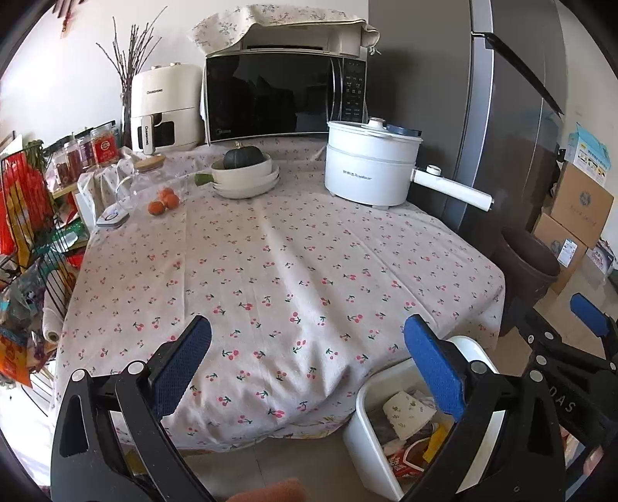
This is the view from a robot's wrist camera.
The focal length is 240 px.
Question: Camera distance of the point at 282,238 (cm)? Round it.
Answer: 39

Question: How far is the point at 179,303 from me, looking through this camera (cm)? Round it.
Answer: 28

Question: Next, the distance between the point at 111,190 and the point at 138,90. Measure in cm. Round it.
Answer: 32

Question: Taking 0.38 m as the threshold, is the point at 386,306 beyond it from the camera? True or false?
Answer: false

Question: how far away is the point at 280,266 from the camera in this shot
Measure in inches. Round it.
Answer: 14

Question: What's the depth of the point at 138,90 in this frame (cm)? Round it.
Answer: 44

